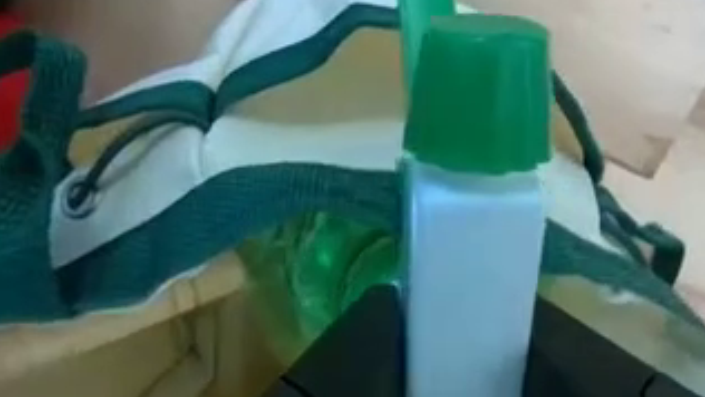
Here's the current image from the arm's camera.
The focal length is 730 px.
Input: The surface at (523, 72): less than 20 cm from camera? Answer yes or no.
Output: Yes
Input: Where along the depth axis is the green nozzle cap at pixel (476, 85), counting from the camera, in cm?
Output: 7.5 cm
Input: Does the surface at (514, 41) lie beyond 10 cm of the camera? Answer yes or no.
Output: No
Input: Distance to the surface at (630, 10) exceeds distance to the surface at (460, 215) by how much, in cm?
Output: 17.0 cm
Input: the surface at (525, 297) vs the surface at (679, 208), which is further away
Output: The surface at (679, 208)
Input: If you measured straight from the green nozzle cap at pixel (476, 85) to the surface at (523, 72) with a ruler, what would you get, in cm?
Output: 0.5 cm
